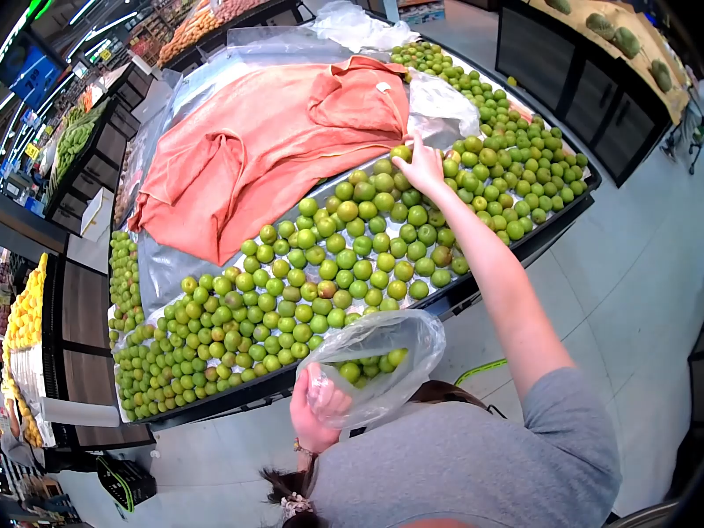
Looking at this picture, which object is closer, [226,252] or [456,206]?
[456,206]

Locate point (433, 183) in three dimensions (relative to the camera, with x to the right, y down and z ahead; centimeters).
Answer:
(14.0, -13.7, 43.2)

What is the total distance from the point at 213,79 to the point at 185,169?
0.26m

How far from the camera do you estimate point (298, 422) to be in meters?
0.28

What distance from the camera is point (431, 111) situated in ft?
1.68

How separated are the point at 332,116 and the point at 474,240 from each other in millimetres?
385

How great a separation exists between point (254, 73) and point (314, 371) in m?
0.66

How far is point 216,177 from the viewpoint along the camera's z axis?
1.782ft

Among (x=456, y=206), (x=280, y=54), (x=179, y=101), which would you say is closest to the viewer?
(x=456, y=206)

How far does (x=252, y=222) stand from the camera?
1.816ft

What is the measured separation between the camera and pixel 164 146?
21.23 inches

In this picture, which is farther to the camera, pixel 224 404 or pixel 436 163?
pixel 224 404

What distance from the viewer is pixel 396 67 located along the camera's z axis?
65.5 cm

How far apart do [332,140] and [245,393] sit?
634mm

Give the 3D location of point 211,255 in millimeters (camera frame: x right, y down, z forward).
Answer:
(-303, -19, 531)

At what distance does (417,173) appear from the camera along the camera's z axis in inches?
17.54

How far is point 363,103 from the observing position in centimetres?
53.6

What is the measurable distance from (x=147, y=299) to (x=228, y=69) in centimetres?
65.4

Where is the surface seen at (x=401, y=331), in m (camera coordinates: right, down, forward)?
(0.086, 0.115, 0.454)

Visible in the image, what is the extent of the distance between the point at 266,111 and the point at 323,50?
0.40m

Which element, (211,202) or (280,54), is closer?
(211,202)

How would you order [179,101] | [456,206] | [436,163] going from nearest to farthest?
[456,206]
[436,163]
[179,101]

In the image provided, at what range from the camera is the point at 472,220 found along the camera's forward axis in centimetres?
36.7
